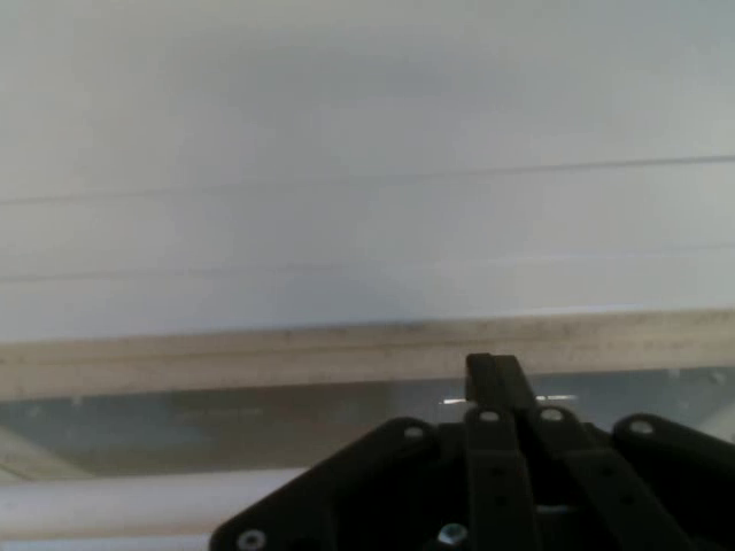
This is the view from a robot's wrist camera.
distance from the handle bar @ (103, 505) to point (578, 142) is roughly 7.4 in
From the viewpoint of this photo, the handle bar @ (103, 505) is 8.1 in away.
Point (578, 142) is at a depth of 9.3 in.
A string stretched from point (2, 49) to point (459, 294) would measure 7.6 in.
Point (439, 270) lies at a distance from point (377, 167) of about 1.7 in.
